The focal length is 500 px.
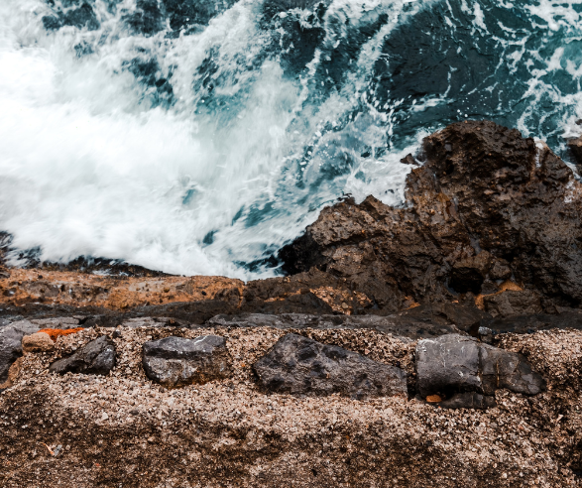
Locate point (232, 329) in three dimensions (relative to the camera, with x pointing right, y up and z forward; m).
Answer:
(-0.29, -0.43, 2.50)

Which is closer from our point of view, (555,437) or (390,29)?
(555,437)

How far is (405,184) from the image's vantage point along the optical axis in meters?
3.88

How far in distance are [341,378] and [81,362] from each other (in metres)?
1.21

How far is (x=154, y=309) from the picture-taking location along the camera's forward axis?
9.88ft

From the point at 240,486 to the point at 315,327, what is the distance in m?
0.80

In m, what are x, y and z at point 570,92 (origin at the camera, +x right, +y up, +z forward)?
(2.46, 1.33, 4.26)

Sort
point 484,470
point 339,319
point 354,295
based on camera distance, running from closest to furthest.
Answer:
point 484,470
point 339,319
point 354,295

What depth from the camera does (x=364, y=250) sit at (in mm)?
3559

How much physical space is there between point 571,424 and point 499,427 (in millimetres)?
315

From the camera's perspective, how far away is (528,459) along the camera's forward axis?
2.08 metres

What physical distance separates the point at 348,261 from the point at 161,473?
1.89 meters

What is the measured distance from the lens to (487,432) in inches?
83.9

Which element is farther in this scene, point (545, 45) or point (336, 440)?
point (545, 45)

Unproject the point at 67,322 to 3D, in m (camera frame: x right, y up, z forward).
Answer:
(-1.17, -0.42, 2.67)

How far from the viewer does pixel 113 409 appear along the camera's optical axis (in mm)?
2210

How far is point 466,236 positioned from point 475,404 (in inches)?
62.9

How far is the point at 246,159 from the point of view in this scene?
441 centimetres

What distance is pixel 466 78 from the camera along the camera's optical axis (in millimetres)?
4352

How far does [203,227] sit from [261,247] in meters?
0.54

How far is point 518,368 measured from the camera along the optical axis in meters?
2.26

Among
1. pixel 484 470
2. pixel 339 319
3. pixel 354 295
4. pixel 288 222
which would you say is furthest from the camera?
pixel 288 222
